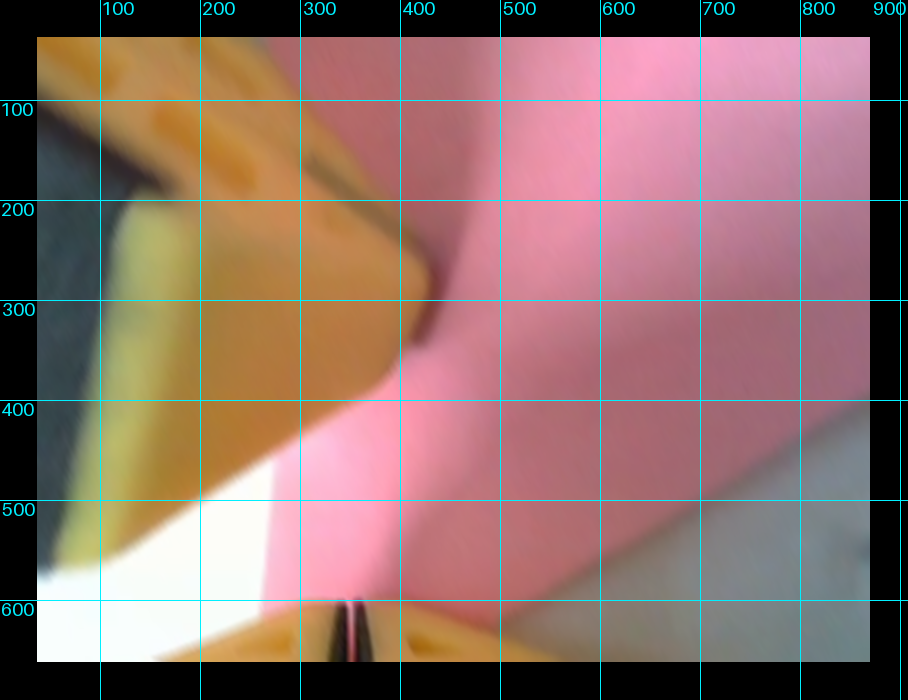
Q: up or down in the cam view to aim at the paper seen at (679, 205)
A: up
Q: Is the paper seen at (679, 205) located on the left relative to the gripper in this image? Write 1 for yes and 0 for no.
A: 0
